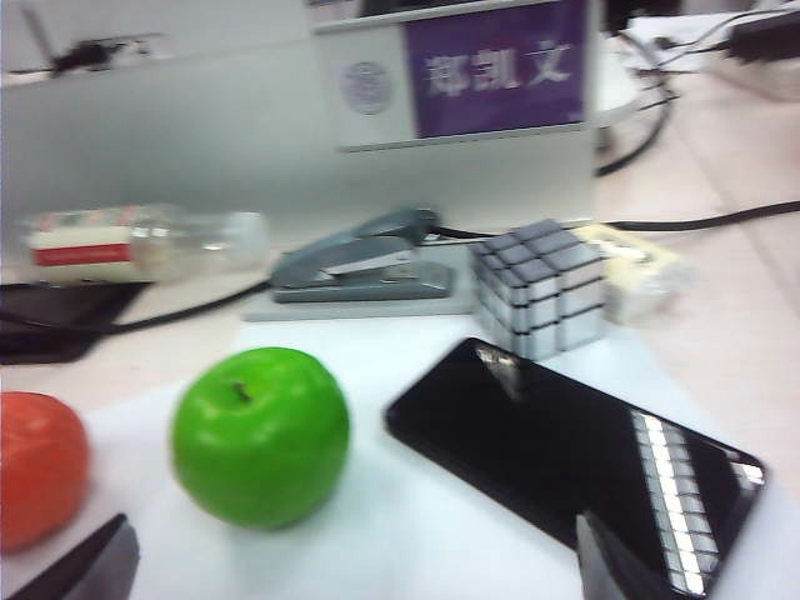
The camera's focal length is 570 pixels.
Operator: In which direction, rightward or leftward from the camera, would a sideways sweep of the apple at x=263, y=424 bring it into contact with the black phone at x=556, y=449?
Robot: Rightward.
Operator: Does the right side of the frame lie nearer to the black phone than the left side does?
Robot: Yes.
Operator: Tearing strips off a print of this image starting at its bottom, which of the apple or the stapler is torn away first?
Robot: The apple.
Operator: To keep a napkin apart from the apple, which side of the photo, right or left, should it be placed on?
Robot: Right.
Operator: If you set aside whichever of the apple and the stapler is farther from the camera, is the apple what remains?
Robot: Yes.
